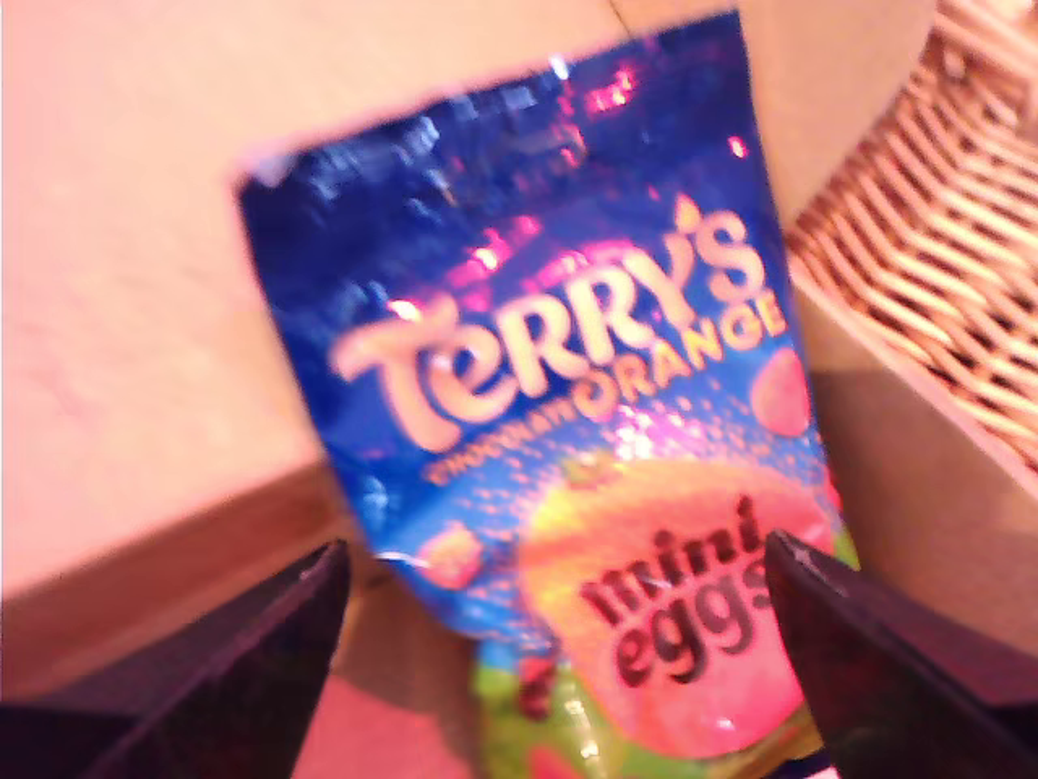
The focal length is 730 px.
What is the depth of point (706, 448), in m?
0.145
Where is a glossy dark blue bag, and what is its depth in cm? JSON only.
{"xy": [524, 279], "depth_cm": 13.3}
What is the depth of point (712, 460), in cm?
14.5
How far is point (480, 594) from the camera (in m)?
0.133
